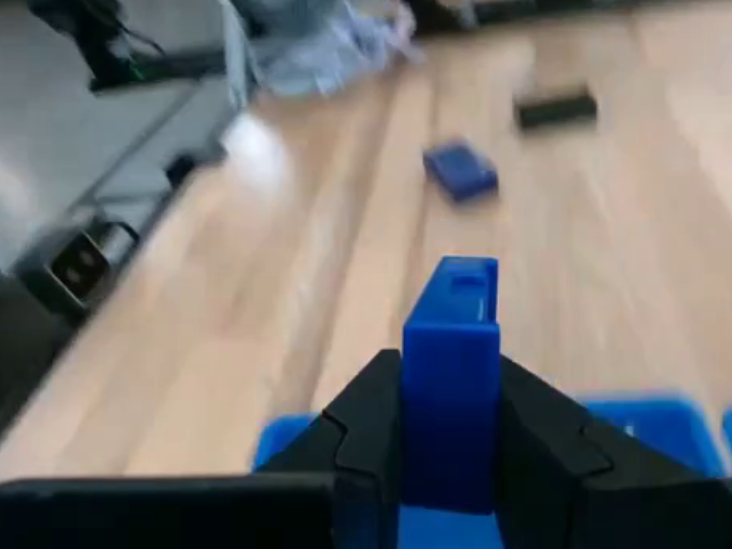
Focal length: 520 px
Figure out the depth difference between the surface at (0, 326) and the closer surface at (579, 197)
(A) 46.7 centimeters
(B) 79.7 centimeters
(C) 27.4 centimeters
C
Figure out the depth difference between the surface at (96, 385) and the closer blue block seen at (452, 367)
(A) 23.8 centimeters
(B) 46.9 centimeters
A
Figure out the depth difference between the surface at (160, 142) and the closer surface at (463, 219)
(A) 245.3 centimeters
(B) 360.4 centimeters
A
